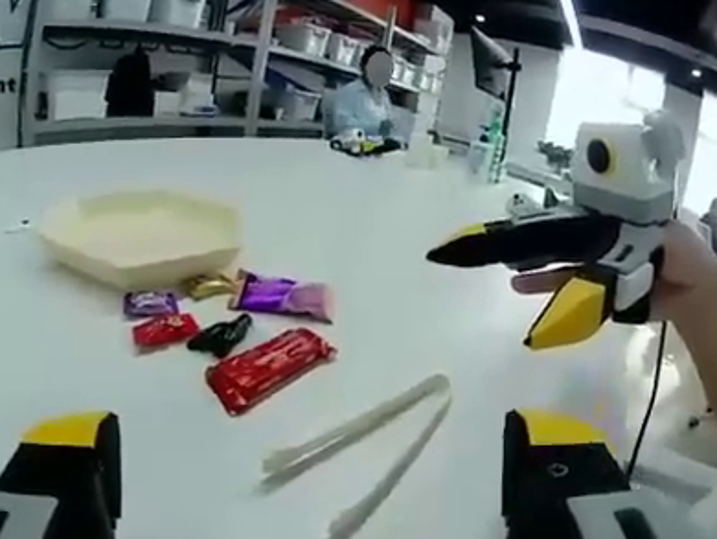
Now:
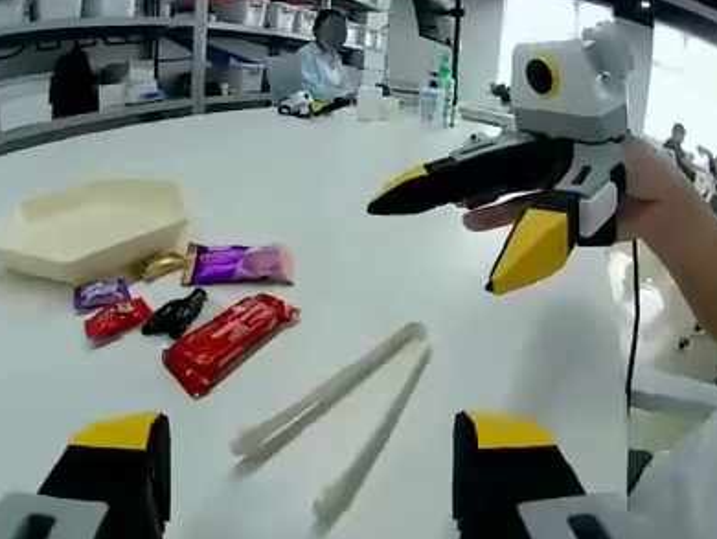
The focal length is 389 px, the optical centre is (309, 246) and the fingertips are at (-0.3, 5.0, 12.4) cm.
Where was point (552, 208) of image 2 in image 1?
[592, 280]
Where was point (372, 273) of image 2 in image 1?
[408, 323]
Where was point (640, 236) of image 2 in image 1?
[669, 317]
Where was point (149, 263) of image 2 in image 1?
[200, 282]
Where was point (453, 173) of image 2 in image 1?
[508, 236]
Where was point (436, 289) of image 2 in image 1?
[465, 346]
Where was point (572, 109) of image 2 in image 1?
[625, 190]
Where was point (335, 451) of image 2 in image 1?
[354, 480]
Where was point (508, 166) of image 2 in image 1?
[559, 236]
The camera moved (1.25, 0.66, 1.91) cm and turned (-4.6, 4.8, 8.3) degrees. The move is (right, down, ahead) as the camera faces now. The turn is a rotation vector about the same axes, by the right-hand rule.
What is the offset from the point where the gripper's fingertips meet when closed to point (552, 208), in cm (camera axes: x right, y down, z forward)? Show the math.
Same point in image 1: (592, 280)
Lens distortion: too large to triangulate
Estimated depth ≈ 15.7 cm
Right of the camera ≈ 11.4 cm
Down from the camera ≈ -1.8 cm
Offset = (right, down, depth) − fingertips = (11.4, -1.8, 15.7) − (-0.3, 5.0, 12.4) = (11.7, -6.8, 3.3) cm
Between the fingers? no
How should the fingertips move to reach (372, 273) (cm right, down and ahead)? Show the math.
Same point in image 1: (408, 323)
Lens distortion: small
With the camera's turn undone = (408, 323) rotated by (4.6, -4.8, -8.3) degrees = (381, 278)
Shift in x = 381 − 372 = 9 px, too small to triangulate
Estimated depth ≈ 31.9 cm
Right of the camera = (x − centre x) × depth / focal length = (372 − 309) × 31.9 / 389 = 5.2 cm
Down from the camera = (y − centre y) × depth / focal length = (273 − 246) × 31.9 / 389 = 2.2 cm
Offset = (right, down, depth) − fingertips = (5.2, 2.2, 31.9) − (-0.3, 5.0, 12.4) = (5.5, -2.8, 19.5) cm
Between the fingers? no
